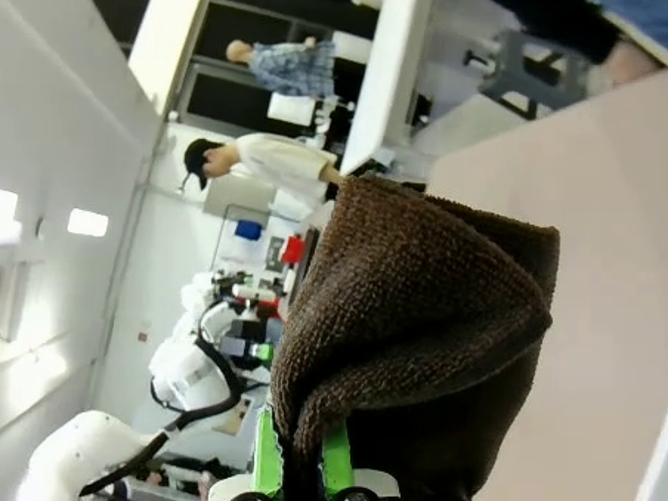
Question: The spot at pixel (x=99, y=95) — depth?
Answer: 3.49 m

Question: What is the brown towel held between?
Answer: The brown towel is held between the green fingers of the gripper.

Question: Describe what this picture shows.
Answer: A gripper with green fingers holds a brown towel in a bright room, seen sideways, with people and a white robot arm in the background.

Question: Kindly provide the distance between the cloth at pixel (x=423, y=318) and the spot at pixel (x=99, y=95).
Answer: 3.92 m

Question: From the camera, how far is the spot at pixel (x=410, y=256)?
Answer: 0.13 m

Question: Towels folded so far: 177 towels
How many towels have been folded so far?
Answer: So far, 177 towels have been folded.

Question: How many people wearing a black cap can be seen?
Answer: One person

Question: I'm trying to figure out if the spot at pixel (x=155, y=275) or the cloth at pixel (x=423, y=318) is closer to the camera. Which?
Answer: the cloth at pixel (x=423, y=318)

